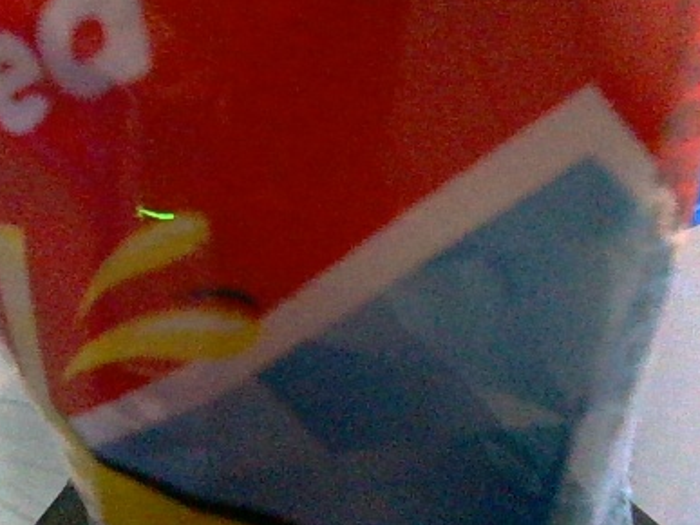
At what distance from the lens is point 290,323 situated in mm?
85

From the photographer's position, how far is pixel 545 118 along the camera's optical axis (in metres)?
0.095

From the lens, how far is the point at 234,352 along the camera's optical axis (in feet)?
0.276

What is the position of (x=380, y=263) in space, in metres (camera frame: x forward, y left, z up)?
(0.086, -0.003, 0.000)

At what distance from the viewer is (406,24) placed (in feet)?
0.278

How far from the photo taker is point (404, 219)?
87mm

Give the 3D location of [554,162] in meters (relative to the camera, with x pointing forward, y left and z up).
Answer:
(0.096, -0.026, 0.013)

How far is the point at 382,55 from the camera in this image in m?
0.085

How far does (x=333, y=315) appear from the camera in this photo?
0.278 feet

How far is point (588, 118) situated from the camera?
10.1cm

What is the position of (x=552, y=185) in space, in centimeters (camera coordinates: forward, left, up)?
(9.7, -2.6, 1.0)

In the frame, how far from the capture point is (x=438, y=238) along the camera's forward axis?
8.8 cm
